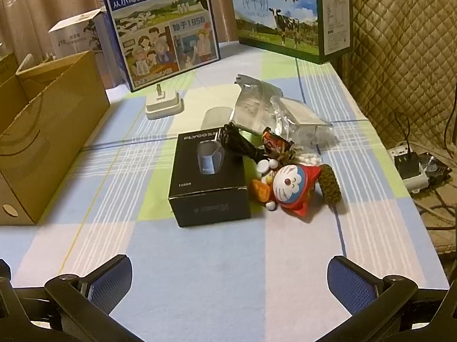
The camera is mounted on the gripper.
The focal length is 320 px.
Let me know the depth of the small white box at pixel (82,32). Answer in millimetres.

611 mm

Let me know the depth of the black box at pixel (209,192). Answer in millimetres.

317 mm

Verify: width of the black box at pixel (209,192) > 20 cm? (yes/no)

no

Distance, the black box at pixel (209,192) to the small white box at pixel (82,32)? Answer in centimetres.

54.7 cm

